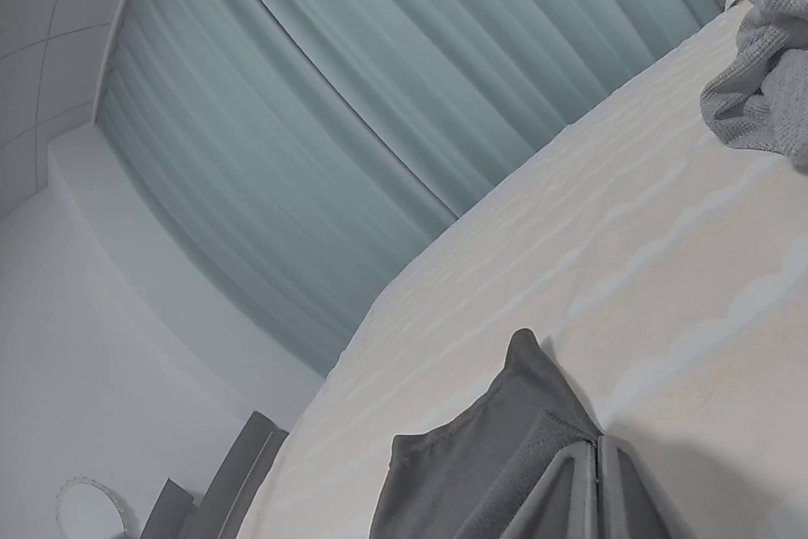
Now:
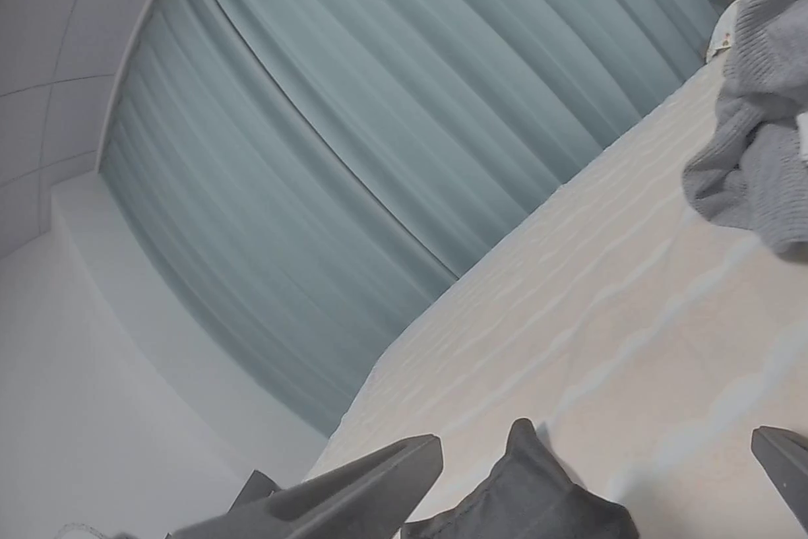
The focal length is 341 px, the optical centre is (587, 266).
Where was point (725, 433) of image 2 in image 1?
[746, 329]
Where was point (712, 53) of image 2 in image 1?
[731, 1]
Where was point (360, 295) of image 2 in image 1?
[360, 235]
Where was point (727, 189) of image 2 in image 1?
[747, 114]
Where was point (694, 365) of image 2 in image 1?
[710, 269]
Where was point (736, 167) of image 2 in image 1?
[757, 92]
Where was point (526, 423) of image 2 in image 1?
[528, 333]
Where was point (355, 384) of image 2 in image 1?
[355, 324]
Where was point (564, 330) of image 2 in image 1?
[572, 248]
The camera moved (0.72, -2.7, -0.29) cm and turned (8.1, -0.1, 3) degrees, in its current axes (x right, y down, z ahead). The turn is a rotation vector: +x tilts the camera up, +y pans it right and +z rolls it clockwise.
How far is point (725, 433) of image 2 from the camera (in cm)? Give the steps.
Match in image 1: (746, 329)
Lens distortion: too large to triangulate
Depth by eye ≈ 11.9 cm
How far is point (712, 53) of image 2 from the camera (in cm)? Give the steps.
Match in image 1: (731, 1)
Lens distortion: too large to triangulate
Depth by eye ≈ 92.4 cm
